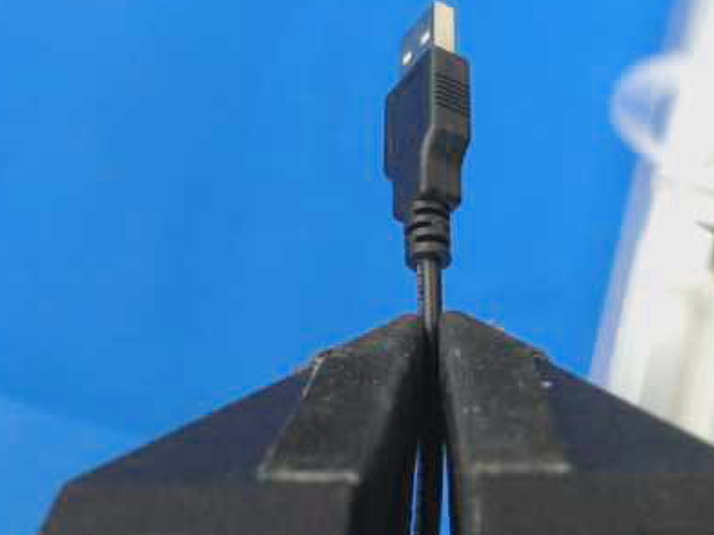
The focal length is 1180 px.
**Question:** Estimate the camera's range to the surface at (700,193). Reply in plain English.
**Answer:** The depth is 10.2 in.

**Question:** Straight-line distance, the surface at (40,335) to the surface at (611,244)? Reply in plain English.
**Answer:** Just about 5.4 in.

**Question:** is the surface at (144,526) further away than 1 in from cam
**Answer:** yes

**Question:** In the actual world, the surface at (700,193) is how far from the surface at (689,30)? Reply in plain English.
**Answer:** 2.8 in

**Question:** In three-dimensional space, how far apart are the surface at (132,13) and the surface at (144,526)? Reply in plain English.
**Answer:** approx 9.8 in

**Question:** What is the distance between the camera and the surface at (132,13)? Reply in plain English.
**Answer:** Estimated at 12.4 in.

